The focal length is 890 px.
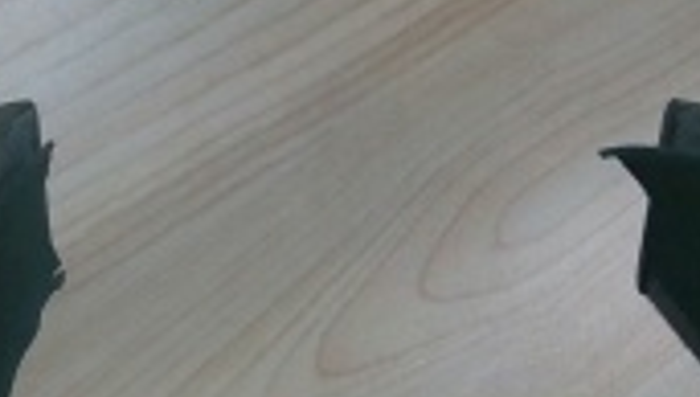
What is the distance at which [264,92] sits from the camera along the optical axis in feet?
0.716

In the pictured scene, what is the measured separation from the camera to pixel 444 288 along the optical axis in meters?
0.219

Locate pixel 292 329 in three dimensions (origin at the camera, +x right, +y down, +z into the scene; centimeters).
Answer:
(-1.4, 3.1, 21.4)

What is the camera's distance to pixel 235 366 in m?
0.212

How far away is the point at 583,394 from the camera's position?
0.221m

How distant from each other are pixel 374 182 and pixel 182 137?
0.048 metres

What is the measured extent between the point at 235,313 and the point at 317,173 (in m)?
0.039

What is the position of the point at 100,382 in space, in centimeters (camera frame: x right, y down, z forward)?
(-5.9, 4.3, 20.7)

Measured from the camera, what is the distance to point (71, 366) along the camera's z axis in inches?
8.13

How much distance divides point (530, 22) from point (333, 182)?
6.5cm

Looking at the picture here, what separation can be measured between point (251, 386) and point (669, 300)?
0.420ft

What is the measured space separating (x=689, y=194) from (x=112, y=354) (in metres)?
0.149

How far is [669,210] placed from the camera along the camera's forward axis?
0.102 meters

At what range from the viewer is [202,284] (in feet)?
0.697

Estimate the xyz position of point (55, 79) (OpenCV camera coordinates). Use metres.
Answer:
(-0.072, -0.029, 0.212)

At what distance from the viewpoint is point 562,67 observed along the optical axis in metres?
0.228

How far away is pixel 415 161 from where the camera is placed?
0.221 meters

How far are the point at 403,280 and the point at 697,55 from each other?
0.096 m
